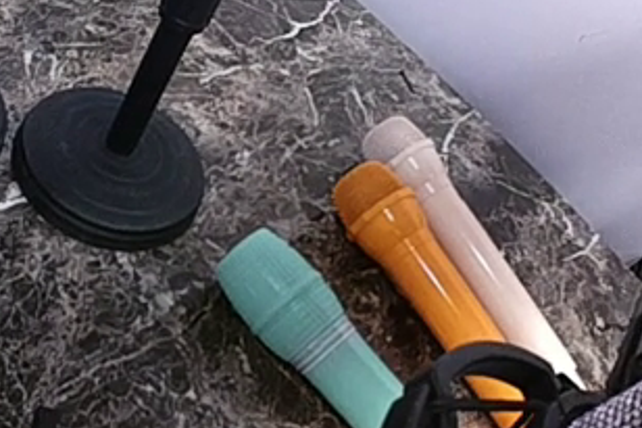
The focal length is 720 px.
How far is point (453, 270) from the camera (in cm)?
41.9
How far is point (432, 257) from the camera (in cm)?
41.9
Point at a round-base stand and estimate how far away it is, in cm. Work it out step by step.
Pixel: (105, 197)
Edge pixels: (22, 127), (195, 214)
Size in the image = sqrt((195 - 22)^2 + (214 - 127)^2) = 194 px
Real size: about 10.4 cm
Depth = focal length * real size / size in the image = 720 * 10.4 / 194 = 38.6 cm
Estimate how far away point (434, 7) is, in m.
0.724
